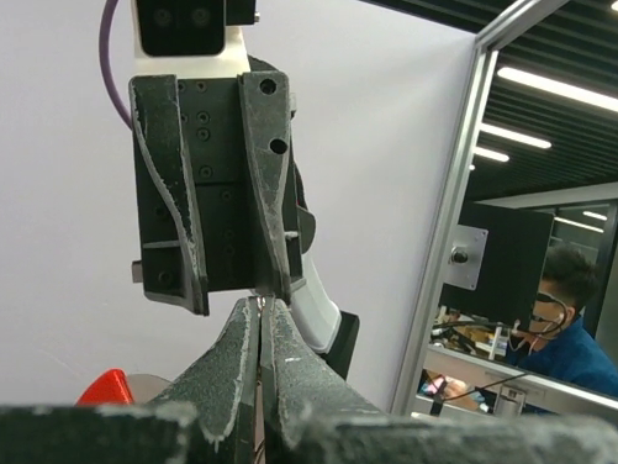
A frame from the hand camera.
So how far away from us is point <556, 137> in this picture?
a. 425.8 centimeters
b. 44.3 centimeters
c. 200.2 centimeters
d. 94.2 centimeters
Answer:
a.
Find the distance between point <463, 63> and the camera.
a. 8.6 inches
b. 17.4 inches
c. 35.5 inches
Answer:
c.
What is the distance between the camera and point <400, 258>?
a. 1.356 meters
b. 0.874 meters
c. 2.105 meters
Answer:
b.
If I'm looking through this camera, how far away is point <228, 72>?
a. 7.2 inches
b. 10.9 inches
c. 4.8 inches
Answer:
b.
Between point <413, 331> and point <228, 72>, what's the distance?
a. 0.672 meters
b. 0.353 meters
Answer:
a.
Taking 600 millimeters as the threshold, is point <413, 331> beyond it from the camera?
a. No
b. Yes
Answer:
b.
